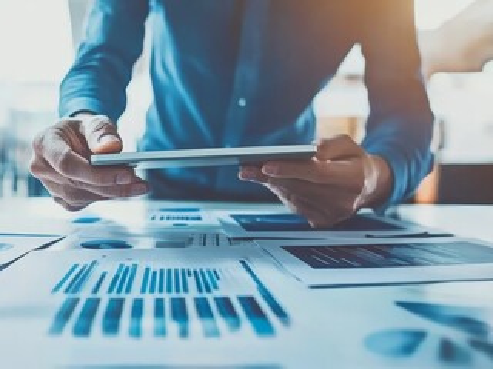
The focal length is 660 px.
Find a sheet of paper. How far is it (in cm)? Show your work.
Pixel: (307, 231)
Edge pixels: (221, 222), (438, 231)
Span in the image = √((438 - 221)² + (231 - 222)²) = 217 px
Actual span ≈ 23.4 cm
Distance = focal length · actual span / span in the image = 660 · 23.4 / 217 = 71.2 cm
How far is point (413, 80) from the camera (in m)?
0.969
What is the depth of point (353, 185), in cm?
69.9
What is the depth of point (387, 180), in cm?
80.1
